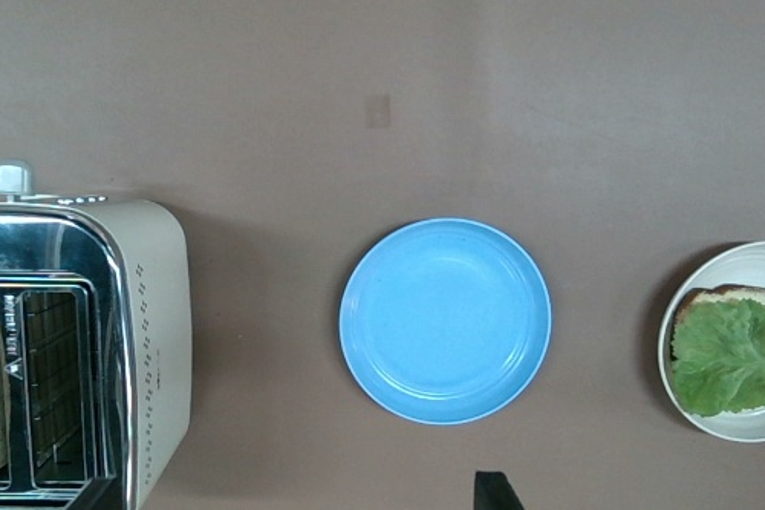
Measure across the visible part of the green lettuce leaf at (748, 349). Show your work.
Physical span ≈ 10.5 cm
Edge pixels: (748, 300), (748, 409)
Span in pixels = 409 - 300 = 109 px
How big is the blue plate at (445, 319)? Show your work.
Physical span ≈ 20.0 cm
Edge pixels: (340, 321), (551, 321)
Span in pixels = 551 - 340 = 211 px
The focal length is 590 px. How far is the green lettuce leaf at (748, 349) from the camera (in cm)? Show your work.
Distance from the camera = focal length · physical span / span in pixels = 590 · 10.5 / 109 = 56.8 cm
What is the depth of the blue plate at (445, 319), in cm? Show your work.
Distance from the camera = focal length · physical span / span in pixels = 590 · 20.0 / 211 = 55.9 cm
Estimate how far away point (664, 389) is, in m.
0.589
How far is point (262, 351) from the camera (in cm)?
58.0
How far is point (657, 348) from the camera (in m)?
0.583
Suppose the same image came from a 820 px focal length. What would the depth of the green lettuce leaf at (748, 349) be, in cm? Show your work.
Distance from the camera = focal length · physical span / span in pixels = 820 · 10.5 / 109 = 79.0 cm
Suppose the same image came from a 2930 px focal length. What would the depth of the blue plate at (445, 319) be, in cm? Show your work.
Distance from the camera = focal length · physical span / span in pixels = 2930 · 20.0 / 211 = 277.7 cm
